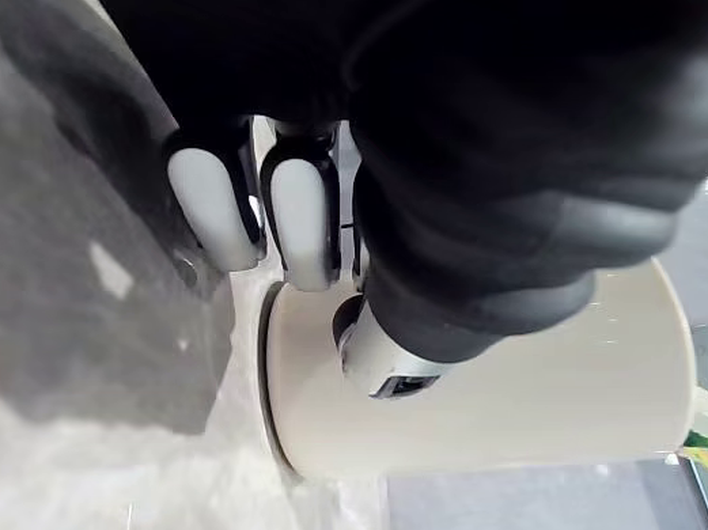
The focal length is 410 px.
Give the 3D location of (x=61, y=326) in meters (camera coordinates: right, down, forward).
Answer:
(-0.050, 0.011, 0.071)

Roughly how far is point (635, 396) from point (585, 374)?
0.016 metres

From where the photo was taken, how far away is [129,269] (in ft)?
0.297

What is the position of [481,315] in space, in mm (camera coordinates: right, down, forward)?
(22, 9, 70)

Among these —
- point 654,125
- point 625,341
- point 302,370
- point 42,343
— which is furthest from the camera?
point 302,370

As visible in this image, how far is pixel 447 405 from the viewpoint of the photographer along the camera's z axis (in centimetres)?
13.6

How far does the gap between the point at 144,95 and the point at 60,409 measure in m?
0.078

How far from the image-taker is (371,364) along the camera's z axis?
0.099 meters

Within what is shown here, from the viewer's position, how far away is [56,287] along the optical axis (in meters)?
0.072

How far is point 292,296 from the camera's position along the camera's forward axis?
16.0cm

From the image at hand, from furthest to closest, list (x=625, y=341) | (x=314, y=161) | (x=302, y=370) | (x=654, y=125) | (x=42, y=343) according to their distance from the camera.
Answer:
(x=302, y=370)
(x=625, y=341)
(x=314, y=161)
(x=42, y=343)
(x=654, y=125)

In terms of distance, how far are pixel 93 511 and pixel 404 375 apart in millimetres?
65

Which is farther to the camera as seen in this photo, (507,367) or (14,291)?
(507,367)

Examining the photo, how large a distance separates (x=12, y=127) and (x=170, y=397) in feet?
0.203

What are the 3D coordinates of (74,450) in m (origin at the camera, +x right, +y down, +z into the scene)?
(-0.047, 0.031, 0.069)

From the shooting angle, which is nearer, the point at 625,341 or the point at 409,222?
the point at 409,222

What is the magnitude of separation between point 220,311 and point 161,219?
0.114 ft

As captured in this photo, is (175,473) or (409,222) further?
(175,473)

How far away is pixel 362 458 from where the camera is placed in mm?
149

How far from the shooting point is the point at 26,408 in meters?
0.062

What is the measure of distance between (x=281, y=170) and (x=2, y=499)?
0.071 m

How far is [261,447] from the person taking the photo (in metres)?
0.141

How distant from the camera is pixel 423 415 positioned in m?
0.139
